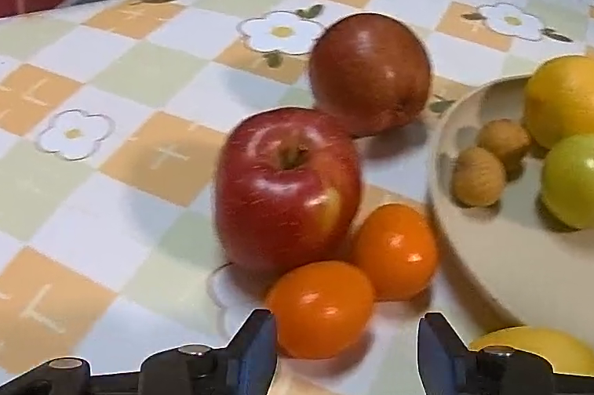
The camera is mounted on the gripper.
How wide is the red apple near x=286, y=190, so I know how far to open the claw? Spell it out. Six centimetres.
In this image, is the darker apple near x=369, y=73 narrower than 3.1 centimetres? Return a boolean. False
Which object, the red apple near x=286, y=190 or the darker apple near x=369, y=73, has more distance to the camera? The darker apple.
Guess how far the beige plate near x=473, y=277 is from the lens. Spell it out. Twenty-three centimetres.
